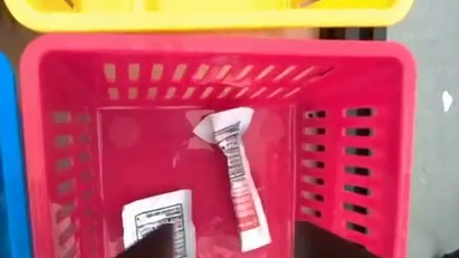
1. Camera distance of the red bin @ (40, 172)? Reply in plain English.
I'd say 92 mm.
2. What planar nudge makes the fingers point straight at the red bin @ (40, 172)? Reply in plain English.
The move is 51 mm left and 24 mm up.
